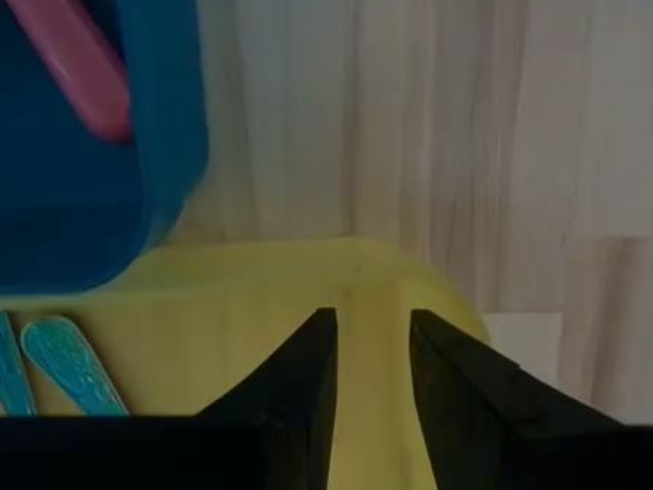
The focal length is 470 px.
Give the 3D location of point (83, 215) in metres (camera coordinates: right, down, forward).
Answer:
(-0.076, -0.009, 0.150)

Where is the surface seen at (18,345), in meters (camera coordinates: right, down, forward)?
(-0.105, 0.034, 0.162)

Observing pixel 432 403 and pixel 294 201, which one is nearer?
pixel 432 403

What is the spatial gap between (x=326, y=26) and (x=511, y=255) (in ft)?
0.30

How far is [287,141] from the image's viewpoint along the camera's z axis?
14.5 centimetres

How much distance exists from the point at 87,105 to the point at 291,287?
0.08 metres

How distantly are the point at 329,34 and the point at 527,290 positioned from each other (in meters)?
0.10

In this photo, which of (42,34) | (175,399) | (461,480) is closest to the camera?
(461,480)

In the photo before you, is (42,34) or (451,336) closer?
(451,336)

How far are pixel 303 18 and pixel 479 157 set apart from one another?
0.07 meters

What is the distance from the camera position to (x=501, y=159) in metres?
0.14

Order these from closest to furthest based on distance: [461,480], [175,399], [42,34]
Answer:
[461,480] → [42,34] → [175,399]

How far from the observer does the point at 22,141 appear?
150 millimetres

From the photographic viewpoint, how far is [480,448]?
0.223 feet

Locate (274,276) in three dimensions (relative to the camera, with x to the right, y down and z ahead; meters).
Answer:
(-0.017, 0.010, 0.153)

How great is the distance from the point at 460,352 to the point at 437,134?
0.08 metres

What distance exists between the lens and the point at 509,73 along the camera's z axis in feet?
0.46

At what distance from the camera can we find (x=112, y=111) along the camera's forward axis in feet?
0.45

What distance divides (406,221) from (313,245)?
0.100ft

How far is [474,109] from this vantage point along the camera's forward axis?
0.464 ft

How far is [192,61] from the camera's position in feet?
0.44

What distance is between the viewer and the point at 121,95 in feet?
0.45
